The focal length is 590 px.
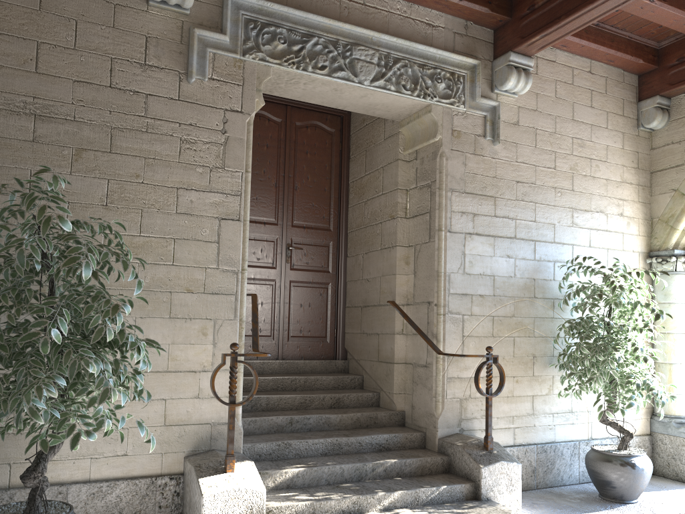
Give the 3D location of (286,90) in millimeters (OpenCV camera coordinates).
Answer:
(-349, -1211, 3703)

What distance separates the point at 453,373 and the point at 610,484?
1210 millimetres

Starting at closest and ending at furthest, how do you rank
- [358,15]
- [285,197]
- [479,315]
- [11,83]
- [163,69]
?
[11,83], [163,69], [358,15], [479,315], [285,197]

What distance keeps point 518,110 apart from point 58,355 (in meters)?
3.40

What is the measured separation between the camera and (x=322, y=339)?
15.5ft

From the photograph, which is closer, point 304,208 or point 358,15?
point 358,15

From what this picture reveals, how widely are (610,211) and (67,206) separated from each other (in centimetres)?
378

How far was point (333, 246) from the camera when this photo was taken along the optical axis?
481 centimetres

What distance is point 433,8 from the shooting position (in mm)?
3851

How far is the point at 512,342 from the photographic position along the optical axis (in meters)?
4.05

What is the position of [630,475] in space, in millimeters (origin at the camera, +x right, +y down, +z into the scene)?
(1799, 1192, 3702)

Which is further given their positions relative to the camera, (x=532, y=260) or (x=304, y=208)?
(x=304, y=208)

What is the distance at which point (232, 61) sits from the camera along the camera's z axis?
327cm

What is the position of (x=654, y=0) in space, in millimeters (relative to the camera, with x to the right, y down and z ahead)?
(1957, -1782, 3716)

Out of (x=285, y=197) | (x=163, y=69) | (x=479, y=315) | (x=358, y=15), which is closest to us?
(x=163, y=69)

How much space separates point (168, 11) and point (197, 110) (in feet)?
1.74

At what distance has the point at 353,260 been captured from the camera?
4.72 m

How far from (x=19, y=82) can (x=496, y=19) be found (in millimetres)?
2927

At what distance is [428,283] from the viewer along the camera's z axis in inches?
154

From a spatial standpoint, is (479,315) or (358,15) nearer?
(358,15)

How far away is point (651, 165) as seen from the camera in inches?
188

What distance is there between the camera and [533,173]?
422 cm

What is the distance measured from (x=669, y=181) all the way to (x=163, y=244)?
3.86 metres
